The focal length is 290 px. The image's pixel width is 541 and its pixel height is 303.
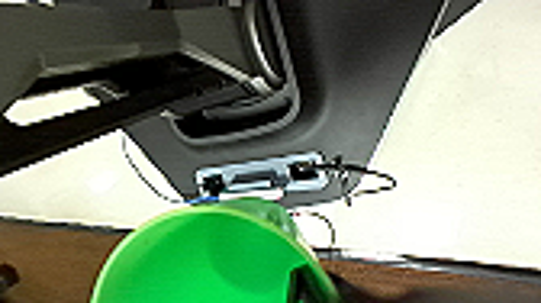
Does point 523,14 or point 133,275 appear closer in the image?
point 133,275

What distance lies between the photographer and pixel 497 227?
671 millimetres

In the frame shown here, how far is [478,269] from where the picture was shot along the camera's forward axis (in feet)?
2.386

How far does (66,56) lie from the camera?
15.2cm

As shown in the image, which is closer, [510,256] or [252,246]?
[252,246]

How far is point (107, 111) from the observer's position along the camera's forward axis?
0.207 m

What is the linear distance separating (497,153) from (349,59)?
1.576ft

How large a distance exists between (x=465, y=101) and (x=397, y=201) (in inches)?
10.80

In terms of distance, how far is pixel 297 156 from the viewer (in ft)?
1.336

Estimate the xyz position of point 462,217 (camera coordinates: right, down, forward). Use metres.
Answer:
(0.456, 0.157, 0.690)

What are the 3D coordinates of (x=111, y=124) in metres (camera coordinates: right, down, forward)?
(-0.107, -0.018, 0.196)

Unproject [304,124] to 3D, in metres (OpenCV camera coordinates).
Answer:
(0.046, -0.037, 0.390)

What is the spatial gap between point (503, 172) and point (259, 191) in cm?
55.3

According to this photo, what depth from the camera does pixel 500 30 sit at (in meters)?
0.535

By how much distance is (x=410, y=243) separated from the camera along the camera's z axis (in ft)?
2.501

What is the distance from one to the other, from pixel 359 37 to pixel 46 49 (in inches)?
11.88

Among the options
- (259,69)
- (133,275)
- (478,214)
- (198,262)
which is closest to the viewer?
(133,275)

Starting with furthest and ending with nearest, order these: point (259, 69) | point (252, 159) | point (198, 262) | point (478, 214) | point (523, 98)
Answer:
point (478, 214) → point (523, 98) → point (252, 159) → point (259, 69) → point (198, 262)

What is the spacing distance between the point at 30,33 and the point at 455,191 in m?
0.774

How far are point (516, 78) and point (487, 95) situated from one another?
0.169 feet

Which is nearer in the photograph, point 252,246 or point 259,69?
point 252,246

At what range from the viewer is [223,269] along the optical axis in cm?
18.1

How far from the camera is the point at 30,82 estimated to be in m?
0.136
